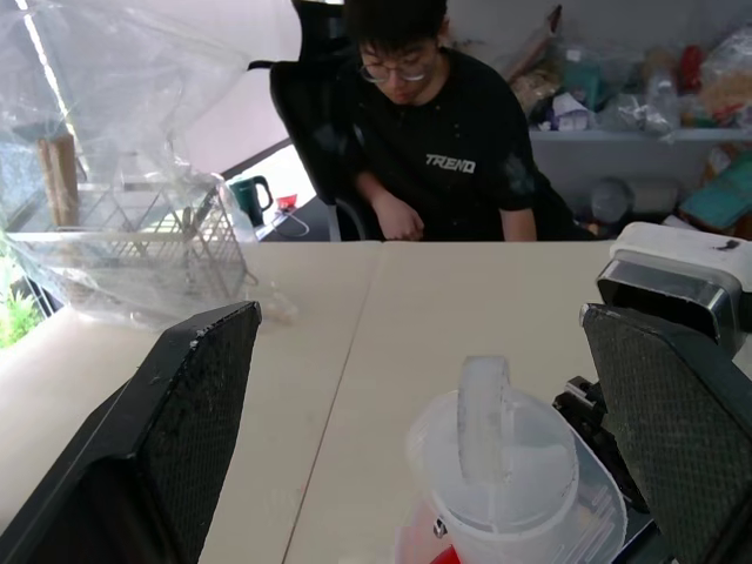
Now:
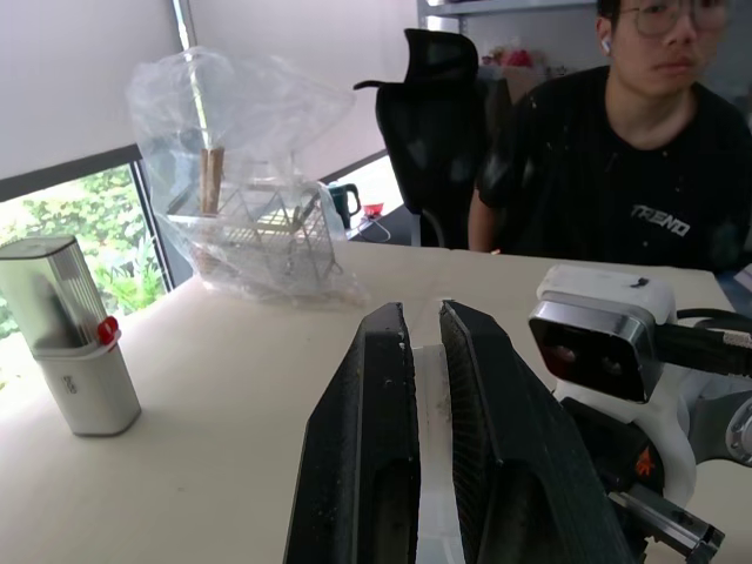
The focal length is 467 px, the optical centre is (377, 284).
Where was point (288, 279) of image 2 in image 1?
[189, 299]
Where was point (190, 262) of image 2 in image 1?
[54, 291]
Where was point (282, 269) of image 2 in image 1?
[180, 288]
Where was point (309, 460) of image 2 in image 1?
on the gripper
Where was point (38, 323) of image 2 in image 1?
out of view
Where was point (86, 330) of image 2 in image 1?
out of view
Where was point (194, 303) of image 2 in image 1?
[67, 344]
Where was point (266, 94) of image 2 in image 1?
[125, 59]
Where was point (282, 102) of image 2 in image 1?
[150, 70]
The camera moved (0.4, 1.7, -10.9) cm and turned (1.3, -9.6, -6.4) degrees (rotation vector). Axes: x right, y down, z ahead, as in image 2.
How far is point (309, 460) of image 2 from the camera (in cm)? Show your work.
Same point in image 1: it moves with the camera, so can't triangulate
Depth ≈ 6.2 cm
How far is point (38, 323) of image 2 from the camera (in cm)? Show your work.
Same point in image 1: out of view, so can't triangulate
Depth ≈ 40.5 cm
